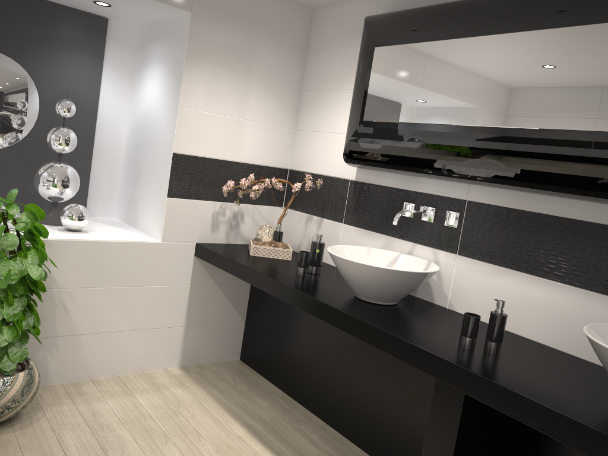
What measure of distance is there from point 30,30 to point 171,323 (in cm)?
208

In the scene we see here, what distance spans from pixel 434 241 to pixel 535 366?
2.99 ft

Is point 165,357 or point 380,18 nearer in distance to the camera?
point 380,18

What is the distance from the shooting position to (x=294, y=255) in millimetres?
3507

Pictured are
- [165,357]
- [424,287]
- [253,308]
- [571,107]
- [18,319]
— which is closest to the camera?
[571,107]

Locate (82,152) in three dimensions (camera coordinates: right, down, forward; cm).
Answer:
(-154, -41, 368)

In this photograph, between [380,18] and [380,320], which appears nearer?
[380,320]

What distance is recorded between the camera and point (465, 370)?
1823 millimetres

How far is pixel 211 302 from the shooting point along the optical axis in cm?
356

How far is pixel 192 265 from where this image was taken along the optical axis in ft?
11.2

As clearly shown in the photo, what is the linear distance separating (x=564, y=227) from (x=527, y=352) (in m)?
0.56

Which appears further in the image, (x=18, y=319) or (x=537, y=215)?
(x=18, y=319)

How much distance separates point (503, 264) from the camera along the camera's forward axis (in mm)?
2449

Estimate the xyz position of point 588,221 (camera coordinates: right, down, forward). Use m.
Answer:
(1.17, 0.05, 2.17)

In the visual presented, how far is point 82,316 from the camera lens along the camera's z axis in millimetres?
3041

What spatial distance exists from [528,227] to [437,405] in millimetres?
942

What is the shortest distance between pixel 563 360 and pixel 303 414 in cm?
158

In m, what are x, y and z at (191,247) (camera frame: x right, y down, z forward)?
(-0.73, 0.24, 3.40)

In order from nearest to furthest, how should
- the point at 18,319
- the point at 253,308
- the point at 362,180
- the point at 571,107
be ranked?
the point at 571,107 → the point at 18,319 → the point at 362,180 → the point at 253,308

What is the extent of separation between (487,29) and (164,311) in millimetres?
2458

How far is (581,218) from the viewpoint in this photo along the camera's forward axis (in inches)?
86.2

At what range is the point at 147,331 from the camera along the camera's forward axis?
10.8 feet

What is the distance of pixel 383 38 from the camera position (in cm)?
278
